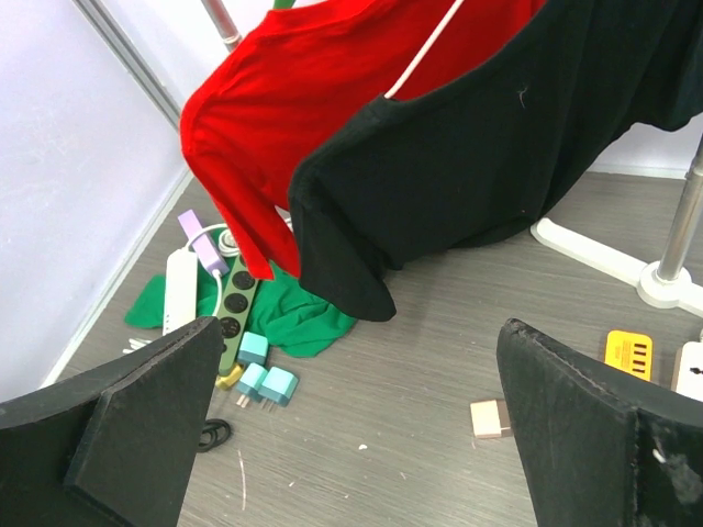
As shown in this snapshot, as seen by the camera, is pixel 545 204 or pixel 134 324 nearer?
pixel 545 204

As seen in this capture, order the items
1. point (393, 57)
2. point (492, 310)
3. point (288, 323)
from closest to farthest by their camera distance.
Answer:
point (393, 57)
point (492, 310)
point (288, 323)

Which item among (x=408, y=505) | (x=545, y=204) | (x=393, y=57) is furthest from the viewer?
(x=545, y=204)

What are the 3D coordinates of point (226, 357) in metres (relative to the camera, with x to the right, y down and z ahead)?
(-0.182, 0.138, 0.701)

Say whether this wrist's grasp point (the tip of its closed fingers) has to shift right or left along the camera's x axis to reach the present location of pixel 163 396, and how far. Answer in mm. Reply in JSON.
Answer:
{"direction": "left", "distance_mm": 44}

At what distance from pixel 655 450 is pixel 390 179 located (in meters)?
0.394

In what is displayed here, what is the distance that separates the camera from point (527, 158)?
51.1 cm

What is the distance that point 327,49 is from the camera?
1.496ft

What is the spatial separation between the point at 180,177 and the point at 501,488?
2.896 feet

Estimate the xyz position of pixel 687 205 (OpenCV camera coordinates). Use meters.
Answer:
(0.320, -0.055, 0.440)

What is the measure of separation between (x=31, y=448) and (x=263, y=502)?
63.3 cm

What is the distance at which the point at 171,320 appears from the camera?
785 millimetres

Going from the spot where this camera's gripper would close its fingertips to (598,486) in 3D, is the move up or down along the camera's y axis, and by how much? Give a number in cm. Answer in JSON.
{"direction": "down", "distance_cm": 2.0}

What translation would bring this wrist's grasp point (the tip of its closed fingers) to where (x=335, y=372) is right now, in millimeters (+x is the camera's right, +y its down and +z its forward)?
(-24, 139, 542)

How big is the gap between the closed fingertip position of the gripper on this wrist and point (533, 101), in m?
0.375

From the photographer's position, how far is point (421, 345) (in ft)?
2.203

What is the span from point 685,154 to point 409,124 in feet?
1.687

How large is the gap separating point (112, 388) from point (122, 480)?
0.059 ft

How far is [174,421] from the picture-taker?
113 mm

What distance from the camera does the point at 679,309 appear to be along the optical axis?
58.5 cm

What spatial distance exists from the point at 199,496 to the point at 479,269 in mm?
512

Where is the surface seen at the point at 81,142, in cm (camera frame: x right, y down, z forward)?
(-51.2, -23.1, 91.6)

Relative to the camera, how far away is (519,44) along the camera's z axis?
0.378 m

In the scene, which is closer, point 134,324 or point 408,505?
point 408,505

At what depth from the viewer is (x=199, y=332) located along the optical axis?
5.18 inches

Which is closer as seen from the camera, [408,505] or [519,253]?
[408,505]

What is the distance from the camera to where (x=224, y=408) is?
0.716 m
